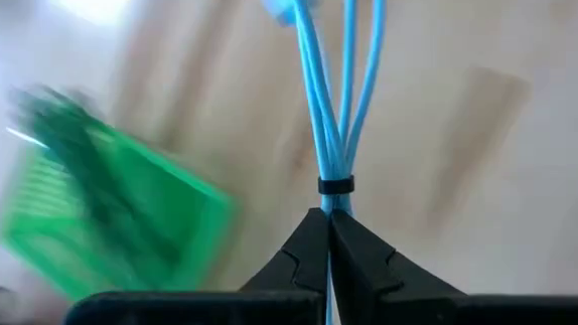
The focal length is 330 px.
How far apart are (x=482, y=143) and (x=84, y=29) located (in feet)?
1.029

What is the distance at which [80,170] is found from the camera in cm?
20.8

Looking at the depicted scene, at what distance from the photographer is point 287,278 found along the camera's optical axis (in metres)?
0.062

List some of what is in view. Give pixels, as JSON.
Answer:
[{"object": "black tie", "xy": [334, 192]}]

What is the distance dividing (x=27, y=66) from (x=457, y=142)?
34.8cm

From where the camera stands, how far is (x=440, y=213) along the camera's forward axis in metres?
0.202

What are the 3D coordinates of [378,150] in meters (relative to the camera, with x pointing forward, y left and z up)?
(0.213, -0.058, 0.008)

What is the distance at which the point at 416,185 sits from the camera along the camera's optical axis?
206 millimetres

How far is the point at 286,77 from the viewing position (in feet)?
0.755

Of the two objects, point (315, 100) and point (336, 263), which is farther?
point (315, 100)

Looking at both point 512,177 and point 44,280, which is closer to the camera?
point 512,177

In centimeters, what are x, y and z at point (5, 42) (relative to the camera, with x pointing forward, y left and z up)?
(29.1, 24.9, 10.5)

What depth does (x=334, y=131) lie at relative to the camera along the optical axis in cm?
10.4

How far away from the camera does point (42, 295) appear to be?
0.267 m

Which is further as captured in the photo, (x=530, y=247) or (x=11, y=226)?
(x=11, y=226)

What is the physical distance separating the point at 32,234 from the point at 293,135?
0.198 m

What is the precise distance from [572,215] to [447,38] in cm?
13.0

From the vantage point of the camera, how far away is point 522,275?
0.190m
